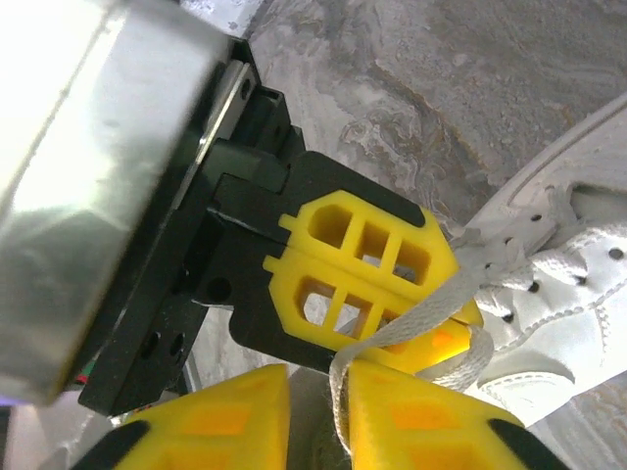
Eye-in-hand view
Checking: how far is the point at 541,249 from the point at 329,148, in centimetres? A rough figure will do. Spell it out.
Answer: twenty-four centimetres
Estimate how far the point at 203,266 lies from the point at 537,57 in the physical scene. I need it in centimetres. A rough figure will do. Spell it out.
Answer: twenty-five centimetres
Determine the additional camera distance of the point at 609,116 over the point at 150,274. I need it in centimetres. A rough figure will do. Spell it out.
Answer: seven centimetres
